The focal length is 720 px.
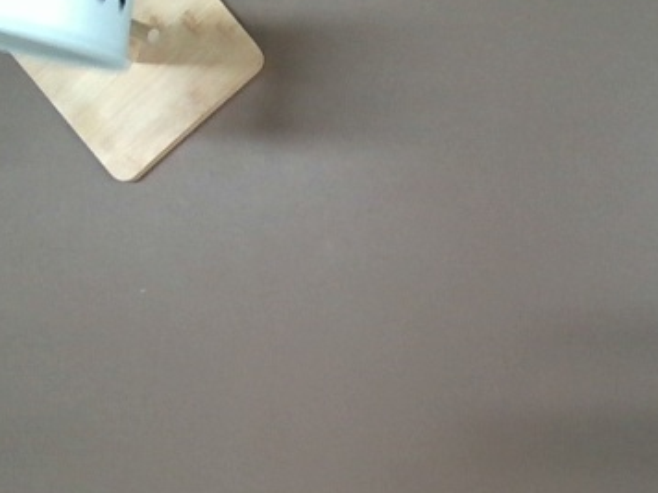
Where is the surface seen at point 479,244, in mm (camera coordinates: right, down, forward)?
(124, -1, 587)

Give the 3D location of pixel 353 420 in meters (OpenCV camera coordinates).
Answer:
(0.022, 0.149, 0.603)

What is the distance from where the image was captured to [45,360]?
2.106 ft

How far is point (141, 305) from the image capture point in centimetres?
62.9

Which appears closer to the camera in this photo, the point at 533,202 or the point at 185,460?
the point at 533,202

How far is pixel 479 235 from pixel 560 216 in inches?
2.66

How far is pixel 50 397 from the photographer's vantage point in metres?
0.642

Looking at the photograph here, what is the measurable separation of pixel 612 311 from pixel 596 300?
0.054 feet

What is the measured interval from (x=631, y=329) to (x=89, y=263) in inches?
18.16

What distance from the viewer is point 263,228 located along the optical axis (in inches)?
24.12

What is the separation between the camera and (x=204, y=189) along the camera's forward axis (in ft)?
2.032

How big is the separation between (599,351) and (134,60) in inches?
17.68

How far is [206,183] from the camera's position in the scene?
619 millimetres

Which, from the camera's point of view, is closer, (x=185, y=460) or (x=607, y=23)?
(x=607, y=23)

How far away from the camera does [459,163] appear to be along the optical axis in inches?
23.18

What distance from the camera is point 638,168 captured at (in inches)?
22.36

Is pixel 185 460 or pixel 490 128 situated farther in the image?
pixel 185 460

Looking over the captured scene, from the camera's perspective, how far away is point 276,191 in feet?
2.003

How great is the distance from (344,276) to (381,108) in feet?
0.461

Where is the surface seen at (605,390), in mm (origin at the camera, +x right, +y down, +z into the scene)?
(231, 120, 572)

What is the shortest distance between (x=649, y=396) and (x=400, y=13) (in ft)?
1.227
